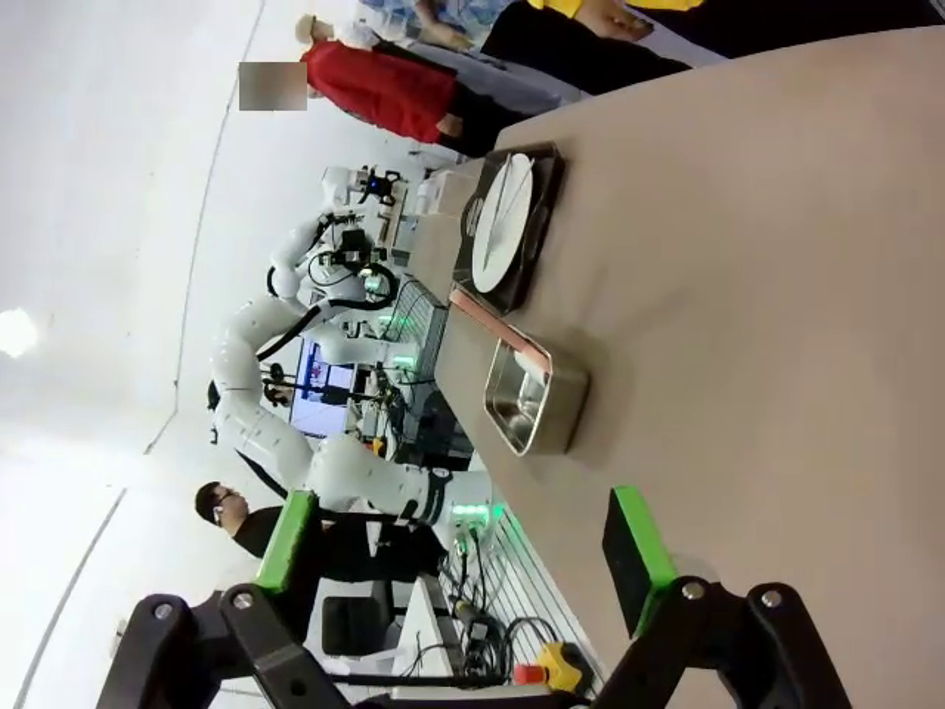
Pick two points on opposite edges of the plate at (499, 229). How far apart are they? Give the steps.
Actual size ≈ 25.8 cm
Edges: (482, 292), (521, 154)
Size in pixels = sqrt((521 - 482)^2 + (292 - 154)^2) = 143 px
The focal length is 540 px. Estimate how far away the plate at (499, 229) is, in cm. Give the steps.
Distance from the camera = focal length * actual size / size in pixels = 540 * 25.8 / 143 = 97.4 cm
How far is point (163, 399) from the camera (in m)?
3.54
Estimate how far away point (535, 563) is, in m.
0.92
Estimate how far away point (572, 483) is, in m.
0.59
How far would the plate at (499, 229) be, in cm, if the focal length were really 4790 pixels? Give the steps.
Distance from the camera = focal length * actual size / size in pixels = 4790 * 25.8 / 143 = 864.2 cm
